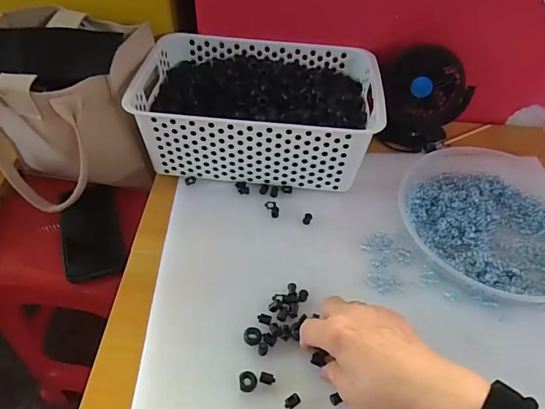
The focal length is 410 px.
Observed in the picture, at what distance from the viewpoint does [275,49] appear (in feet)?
1.992

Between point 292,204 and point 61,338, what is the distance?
0.651 meters

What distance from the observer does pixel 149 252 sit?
468 millimetres

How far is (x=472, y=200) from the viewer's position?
0.526 meters

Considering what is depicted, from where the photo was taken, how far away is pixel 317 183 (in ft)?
1.758

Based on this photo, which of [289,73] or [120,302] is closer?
[120,302]

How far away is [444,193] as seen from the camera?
20.91 inches

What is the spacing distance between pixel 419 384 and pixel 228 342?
0.602 feet

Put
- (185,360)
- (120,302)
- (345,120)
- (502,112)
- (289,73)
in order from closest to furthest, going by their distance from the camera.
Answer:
(185,360)
(120,302)
(345,120)
(289,73)
(502,112)

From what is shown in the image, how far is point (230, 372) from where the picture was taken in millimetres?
386

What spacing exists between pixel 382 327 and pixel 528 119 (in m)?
0.522

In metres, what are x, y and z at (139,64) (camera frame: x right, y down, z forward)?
(-0.176, -0.185, 0.535)

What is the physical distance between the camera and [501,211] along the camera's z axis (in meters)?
0.529

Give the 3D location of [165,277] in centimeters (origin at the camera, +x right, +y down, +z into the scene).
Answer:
(-11.8, 8.0, 44.6)

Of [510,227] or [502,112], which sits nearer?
[510,227]

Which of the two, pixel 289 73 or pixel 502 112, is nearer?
pixel 289 73

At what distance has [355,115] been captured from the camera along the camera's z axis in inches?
21.48

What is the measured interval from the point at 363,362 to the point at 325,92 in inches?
14.28

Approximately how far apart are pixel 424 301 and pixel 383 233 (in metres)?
0.093

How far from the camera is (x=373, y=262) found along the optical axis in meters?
0.470

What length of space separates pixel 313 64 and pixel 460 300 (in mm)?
382

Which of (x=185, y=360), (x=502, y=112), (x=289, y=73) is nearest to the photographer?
(x=185, y=360)

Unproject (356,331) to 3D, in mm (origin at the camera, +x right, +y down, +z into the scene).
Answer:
(67, 101, 327)
